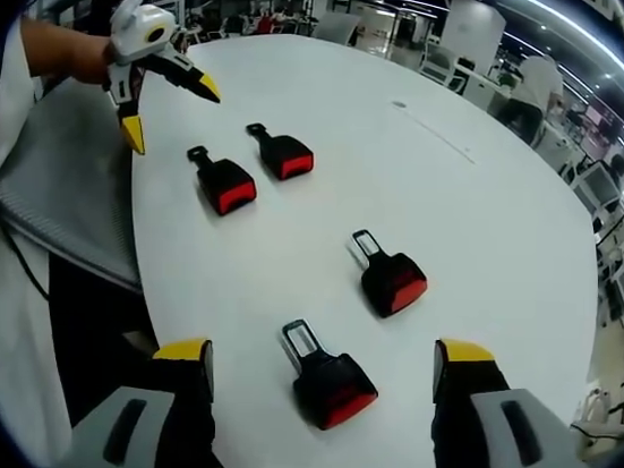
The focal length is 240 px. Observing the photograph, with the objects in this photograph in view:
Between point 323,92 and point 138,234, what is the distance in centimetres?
48.9

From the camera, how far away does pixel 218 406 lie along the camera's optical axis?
5.45 inches

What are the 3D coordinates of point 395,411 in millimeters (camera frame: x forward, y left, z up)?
(150, -70, -147)

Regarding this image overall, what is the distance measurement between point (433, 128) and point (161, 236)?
619 mm

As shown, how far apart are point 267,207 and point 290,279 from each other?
9.5 centimetres

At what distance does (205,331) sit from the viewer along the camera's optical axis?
17.6 centimetres

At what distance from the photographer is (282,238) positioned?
24.8 cm

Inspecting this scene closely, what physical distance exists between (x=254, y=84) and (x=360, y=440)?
0.679m

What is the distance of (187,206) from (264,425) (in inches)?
9.59

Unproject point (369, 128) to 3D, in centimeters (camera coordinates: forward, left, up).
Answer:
(43.7, -11.5, 21.1)

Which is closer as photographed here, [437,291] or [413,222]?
[437,291]

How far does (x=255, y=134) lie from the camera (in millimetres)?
362

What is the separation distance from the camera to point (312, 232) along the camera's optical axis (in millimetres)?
258

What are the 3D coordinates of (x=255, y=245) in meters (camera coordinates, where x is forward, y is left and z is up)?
(0.239, 0.057, -0.011)

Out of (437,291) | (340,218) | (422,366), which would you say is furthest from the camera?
(340,218)

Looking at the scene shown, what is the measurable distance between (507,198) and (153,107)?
2.788 ft

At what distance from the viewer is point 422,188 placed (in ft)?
1.132

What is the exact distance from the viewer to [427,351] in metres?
0.187

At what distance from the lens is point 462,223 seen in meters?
0.309

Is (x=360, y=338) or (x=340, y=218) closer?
(x=360, y=338)

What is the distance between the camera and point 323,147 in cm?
36.8

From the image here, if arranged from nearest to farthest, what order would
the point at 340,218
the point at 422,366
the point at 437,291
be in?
the point at 422,366
the point at 437,291
the point at 340,218

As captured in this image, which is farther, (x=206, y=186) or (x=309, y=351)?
(x=206, y=186)
